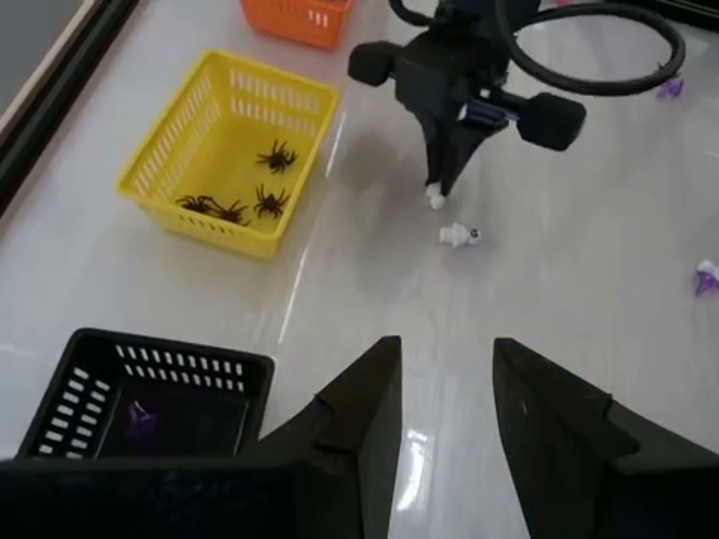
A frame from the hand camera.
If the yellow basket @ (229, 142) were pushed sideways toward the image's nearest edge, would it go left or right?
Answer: left
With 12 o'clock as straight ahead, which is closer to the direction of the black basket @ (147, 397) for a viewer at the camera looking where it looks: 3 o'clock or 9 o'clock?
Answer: 9 o'clock
